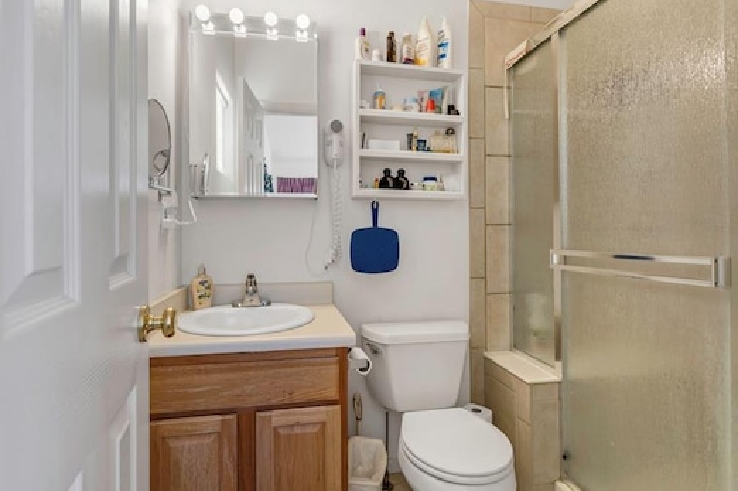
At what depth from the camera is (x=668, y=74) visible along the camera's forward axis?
3.96 feet

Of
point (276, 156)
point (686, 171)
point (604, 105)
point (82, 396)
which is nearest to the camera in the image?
point (82, 396)

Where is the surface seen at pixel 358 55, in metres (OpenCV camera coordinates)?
(-0.05, -0.85, 1.79)

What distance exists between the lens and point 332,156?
1.81 metres

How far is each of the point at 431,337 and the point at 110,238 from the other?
1.39 metres

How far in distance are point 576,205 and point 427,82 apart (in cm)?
91

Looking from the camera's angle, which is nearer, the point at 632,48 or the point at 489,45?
the point at 632,48

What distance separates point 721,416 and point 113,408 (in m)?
1.39

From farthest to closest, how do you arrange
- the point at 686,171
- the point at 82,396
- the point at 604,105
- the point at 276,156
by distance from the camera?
the point at 276,156 → the point at 604,105 → the point at 686,171 → the point at 82,396

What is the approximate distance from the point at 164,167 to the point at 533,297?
5.40ft

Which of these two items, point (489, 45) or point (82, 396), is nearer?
point (82, 396)

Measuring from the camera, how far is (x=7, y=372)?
0.97ft

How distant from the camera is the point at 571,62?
5.34ft

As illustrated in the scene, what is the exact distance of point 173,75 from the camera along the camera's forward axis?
5.37ft

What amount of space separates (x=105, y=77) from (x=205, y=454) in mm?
1112

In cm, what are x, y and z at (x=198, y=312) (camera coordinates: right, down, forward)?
(-65, 25, 155)

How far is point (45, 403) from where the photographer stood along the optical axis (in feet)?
1.16

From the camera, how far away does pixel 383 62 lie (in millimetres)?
1824

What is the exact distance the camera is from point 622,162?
1.40m

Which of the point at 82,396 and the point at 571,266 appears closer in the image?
the point at 82,396

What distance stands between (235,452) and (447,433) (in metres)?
0.72

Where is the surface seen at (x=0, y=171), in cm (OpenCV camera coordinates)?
(-27, -5, 29)

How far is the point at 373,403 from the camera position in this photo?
1.90 m
